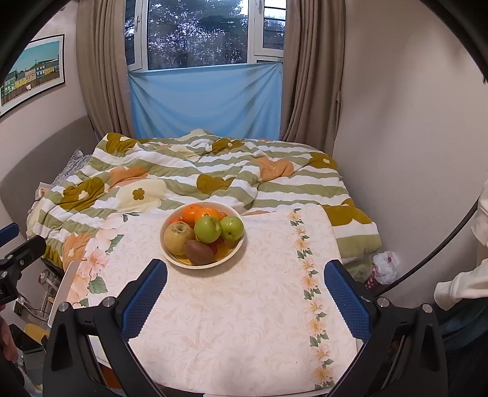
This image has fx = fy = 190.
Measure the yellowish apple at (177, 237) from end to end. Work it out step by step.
Physical span ≈ 7.1 cm
Edge pixels: (168, 251), (187, 223)
Apparent span = √((187 − 168)² + (251 − 223)²) = 34 px
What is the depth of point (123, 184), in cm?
85.0
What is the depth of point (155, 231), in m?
0.45
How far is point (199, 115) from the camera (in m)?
1.43
